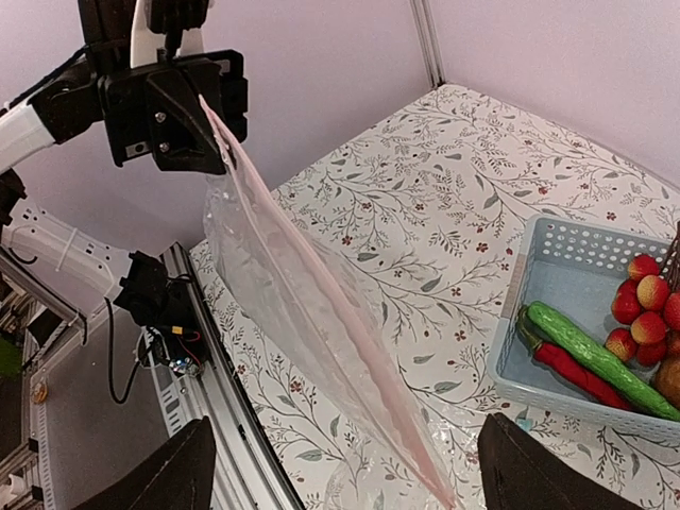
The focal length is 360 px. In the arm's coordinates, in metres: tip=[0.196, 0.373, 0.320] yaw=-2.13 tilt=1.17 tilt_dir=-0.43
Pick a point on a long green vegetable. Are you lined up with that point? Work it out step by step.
Long green vegetable: pixel (563, 332)
Going straight down, the gripper lands at: (440, 485)
Gap right in the picture ≈ 0.161 m
Gap up in the picture ≈ 0.130 m
Picture right, in the arm's axes = (cos(yaw), sin(yaw)) = (cos(-2.13), sin(-2.13)) = (-0.531, -0.848)
Picture up, in the arm's axes = (-sin(yaw), cos(yaw)) = (0.848, -0.531)
Move = gap right × picture right + gap up × picture up = 0.161 × (-0.531, -0.848) + 0.130 × (0.848, -0.531) = (0.025, -0.206) m
Goal = tip + move = (0.196, 0.373) + (0.025, -0.206) = (0.221, 0.167) m
Length of the move = √(0.025² + (-0.206)²) = 0.208 m
Lined up (within 0.02 m)? 0.208 ≥ 0.02, so no
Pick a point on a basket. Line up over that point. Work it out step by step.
Basket: pixel (570, 265)
Going straight down, the gripper lands at: (440, 485)
Gap right in the picture ≈ 0.210 m
Gap up in the picture ≈ 0.226 m
Picture right, in the arm's axes = (cos(yaw), sin(yaw)) = (cos(-2.13), sin(-2.13)) = (-0.531, -0.848)
Picture up, in the arm's axes = (-sin(yaw), cos(yaw)) = (0.848, -0.531)
Move = gap right × picture right + gap up × picture up = 0.210 × (-0.531, -0.848) + 0.226 × (0.848, -0.531) = (0.080, -0.298) m
Goal = tip + move = (0.196, 0.373) + (0.080, -0.298) = (0.276, 0.075) m
Length of the move = √(0.080² + (-0.298)²) = 0.309 m
Already lined up (within 0.02 m)? 0.309 ≥ 0.02, so no
